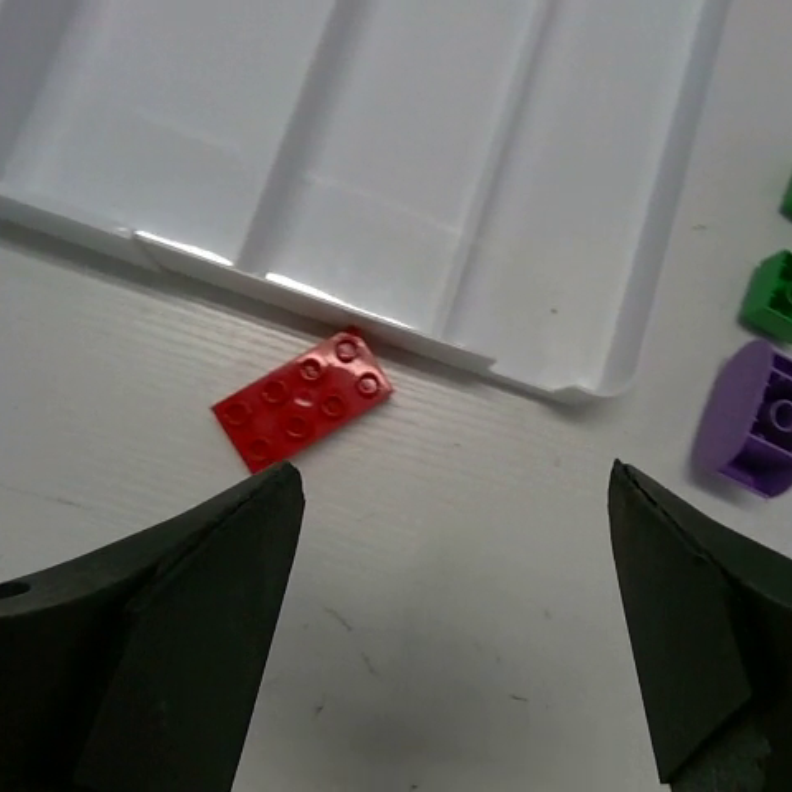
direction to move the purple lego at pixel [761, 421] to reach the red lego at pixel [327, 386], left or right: left
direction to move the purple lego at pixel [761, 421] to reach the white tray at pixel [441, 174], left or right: left
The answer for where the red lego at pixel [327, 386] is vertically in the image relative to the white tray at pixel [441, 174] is down.
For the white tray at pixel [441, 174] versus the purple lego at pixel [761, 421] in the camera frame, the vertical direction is up.
